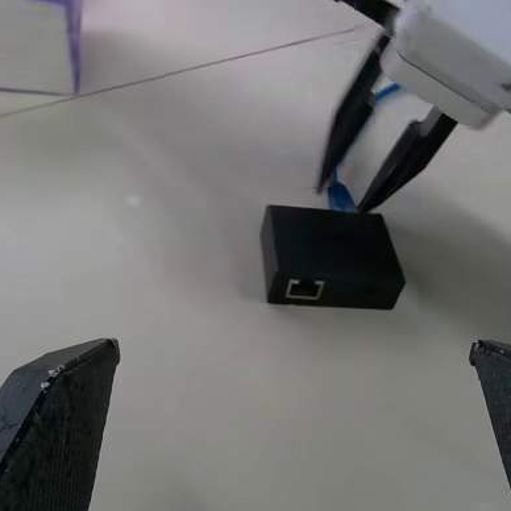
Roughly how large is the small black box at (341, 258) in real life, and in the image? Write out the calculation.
True size ≈ 5.6 cm
Endpoints: (264, 253), (398, 262)
Size in pixels = √((398 - 264)² + (262 - 253)²) = 134 px
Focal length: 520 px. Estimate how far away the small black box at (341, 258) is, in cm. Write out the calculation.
Distance = focal length · true size / size in pixels = 520 · 5.6 / 134 = 21.7 cm
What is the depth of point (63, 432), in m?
0.07
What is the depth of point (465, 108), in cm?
15.9
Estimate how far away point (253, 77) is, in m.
0.31
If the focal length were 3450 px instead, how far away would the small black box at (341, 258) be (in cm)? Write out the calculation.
Distance = focal length · true size / size in pixels = 3450 · 5.6 / 134 = 144.2 cm
